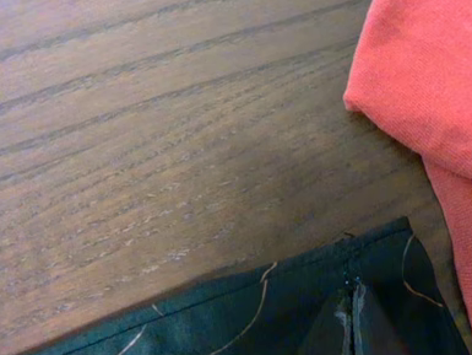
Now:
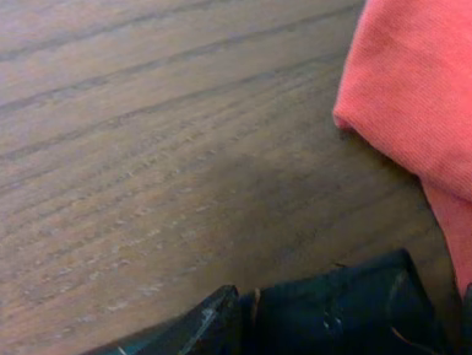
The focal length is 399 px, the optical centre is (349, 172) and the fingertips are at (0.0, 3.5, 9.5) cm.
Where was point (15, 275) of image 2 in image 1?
[59, 241]
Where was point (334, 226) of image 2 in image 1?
[343, 200]
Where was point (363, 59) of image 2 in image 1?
[371, 48]
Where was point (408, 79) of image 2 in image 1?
[412, 66]
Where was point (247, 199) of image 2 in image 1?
[265, 175]
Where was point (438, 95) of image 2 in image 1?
[439, 81]
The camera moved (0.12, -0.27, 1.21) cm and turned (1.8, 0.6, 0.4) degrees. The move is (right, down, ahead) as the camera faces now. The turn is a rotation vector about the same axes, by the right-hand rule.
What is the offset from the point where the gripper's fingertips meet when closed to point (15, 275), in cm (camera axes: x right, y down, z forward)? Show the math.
Match in image 1: (59, 241)
Lens distortion: small
Corrected for the turn = (59, 241) rotated by (-1.8, -0.6, -0.4) degrees = (51, 257)
Shift in x = 51 - 15 = 36 px
Pixels from centre = 51 - 349 = -298 px
Depth = (focal length * move right - pixels from centre * move ahead) / shift = (399 * 0.12 - (-298) * 1.21) / 36 = (47.88 - (-360.58)) / 36 = 408.46 / 36 = 11.3 cm
Right of the camera: about -9.6 cm
Down from the camera: about 3.0 cm
Offset = (right, down, depth) - fingertips = (-9.6, 3.0, 11.3) - (0.0, 3.5, 9.5) = (-9.6, -0.5, 1.8) cm
Between the fingers? no
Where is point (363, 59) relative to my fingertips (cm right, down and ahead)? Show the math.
Match in image 1: (371, 48)
Lens distortion: small
Corrected for the turn = (371, 48) rotated by (-1.8, -0.6, -0.4) degrees = (366, 62)
Shift in x = 366 - 363 = 3 px, too small to triangulate
Depth: about 11.3 cm
Right of the camera = (x - centre x) * depth / focal length = (363 - 349) * 11.3 / 399 = 0.4 cm
Down from the camera = (y - centre y) * depth / focal length = (59 - 172) * 11.3 / 399 = -3.2 cm
Offset = (right, down, depth) - fingertips = (0.4, -3.2, 11.3) - (0.0, 3.5, 9.5) = (0.4, -6.7, 1.8) cm
Between the fingers? no
